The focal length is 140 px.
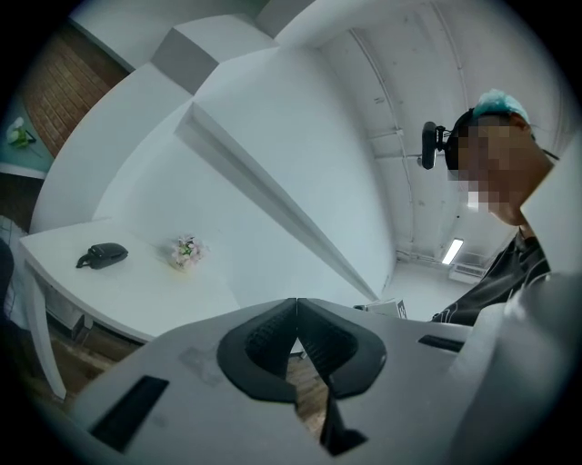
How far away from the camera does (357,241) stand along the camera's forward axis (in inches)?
66.05

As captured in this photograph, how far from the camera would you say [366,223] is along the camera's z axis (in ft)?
5.944

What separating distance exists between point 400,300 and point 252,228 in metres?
0.898

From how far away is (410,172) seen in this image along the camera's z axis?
165.9 centimetres

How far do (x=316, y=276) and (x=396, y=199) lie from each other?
2247mm

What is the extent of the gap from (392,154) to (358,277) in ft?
6.541

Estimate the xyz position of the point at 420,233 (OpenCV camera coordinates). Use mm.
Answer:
(3071, 46, 2582)

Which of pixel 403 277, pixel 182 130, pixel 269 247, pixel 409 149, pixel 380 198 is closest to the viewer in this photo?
pixel 182 130

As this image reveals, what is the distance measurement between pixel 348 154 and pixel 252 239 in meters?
1.329

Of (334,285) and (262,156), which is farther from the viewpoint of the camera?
(334,285)

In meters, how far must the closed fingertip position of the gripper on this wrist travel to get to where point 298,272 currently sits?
1.226

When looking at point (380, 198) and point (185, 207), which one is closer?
point (185, 207)

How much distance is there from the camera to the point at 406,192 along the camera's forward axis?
2.013 meters

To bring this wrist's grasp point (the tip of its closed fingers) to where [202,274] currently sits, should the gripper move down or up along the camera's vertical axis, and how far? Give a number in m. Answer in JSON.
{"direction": "down", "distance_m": 0.198}

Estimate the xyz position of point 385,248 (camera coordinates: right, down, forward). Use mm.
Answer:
(2071, 369, 2716)

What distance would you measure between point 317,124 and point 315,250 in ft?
3.870

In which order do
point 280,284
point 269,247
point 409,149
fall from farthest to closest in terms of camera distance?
point 409,149 > point 280,284 > point 269,247

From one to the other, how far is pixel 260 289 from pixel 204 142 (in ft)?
3.643

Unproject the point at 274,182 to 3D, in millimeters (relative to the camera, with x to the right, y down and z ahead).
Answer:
(-117, -322, 848)

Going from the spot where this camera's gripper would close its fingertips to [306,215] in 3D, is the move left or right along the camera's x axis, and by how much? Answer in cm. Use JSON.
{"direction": "right", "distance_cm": 10.5}

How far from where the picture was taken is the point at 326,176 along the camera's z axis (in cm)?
112.6

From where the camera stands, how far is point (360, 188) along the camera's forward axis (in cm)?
156.9

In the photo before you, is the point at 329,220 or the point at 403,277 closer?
the point at 329,220

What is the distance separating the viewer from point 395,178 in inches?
76.31

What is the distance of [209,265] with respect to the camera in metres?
0.772

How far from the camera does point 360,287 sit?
2.442 m

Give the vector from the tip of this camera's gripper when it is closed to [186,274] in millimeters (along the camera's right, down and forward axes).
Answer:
(-549, 167, 477)
